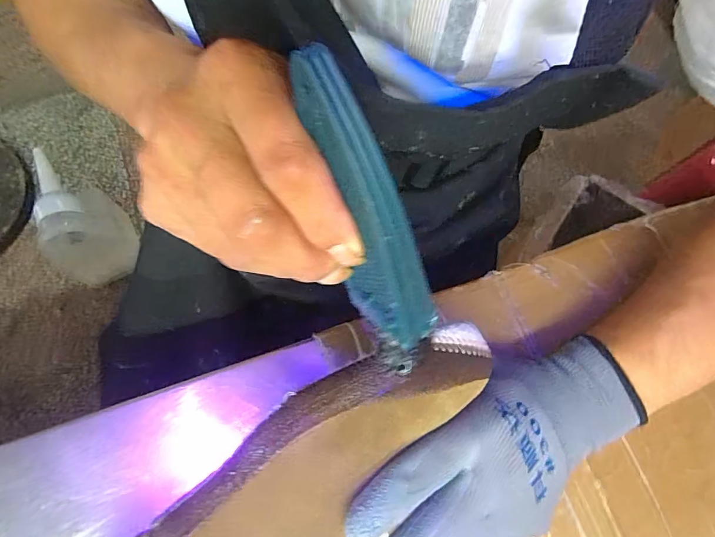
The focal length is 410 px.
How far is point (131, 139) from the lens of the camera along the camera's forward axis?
1.09 metres

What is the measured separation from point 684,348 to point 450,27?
0.23m

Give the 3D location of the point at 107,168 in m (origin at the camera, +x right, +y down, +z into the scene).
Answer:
(-0.655, -0.262, 1.070)

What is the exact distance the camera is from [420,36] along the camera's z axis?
0.618ft

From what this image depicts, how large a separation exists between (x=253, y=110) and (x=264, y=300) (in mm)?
331

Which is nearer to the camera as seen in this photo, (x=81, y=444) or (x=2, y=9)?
(x=81, y=444)

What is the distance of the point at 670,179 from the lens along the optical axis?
2.738 feet

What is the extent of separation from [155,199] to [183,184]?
0.75 inches

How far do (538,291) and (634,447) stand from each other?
0.12 metres

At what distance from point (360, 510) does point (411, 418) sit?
4.3 cm

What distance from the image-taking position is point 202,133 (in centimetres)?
14.0

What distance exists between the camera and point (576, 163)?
1171 millimetres

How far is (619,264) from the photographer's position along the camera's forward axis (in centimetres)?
33.2

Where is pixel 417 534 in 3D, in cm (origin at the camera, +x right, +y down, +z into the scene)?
(2.9, 12.6, 19.3)

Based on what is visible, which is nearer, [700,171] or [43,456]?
[43,456]

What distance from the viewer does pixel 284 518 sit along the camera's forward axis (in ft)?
0.58

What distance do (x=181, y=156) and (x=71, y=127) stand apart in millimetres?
1216

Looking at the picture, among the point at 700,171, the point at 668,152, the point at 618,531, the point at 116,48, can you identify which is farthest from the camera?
the point at 668,152

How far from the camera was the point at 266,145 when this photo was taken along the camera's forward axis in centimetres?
13.6

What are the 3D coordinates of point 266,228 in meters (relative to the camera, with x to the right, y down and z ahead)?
(-0.031, -0.013, 0.139)

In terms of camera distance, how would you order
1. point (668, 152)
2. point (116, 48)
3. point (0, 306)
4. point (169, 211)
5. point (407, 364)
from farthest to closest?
point (668, 152), point (0, 306), point (116, 48), point (407, 364), point (169, 211)

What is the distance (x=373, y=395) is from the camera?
7.28 inches

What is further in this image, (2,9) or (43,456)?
(2,9)
